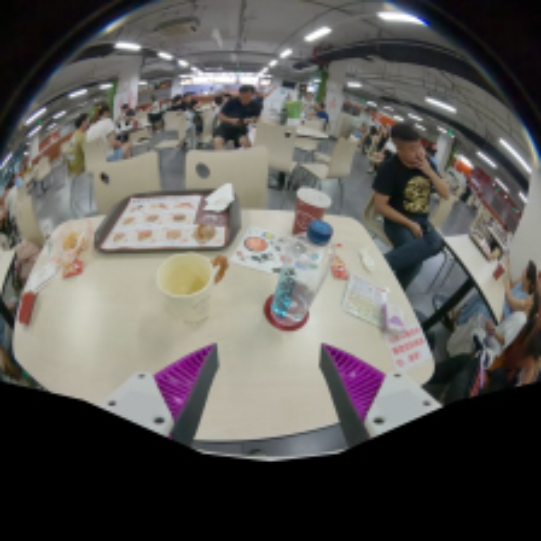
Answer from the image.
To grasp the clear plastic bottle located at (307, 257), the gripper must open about 56 millimetres.
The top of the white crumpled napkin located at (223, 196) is 39 millimetres above the table.
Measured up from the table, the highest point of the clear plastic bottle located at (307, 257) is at 211 millimetres.
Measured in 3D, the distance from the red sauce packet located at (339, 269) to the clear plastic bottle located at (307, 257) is 277 millimetres.
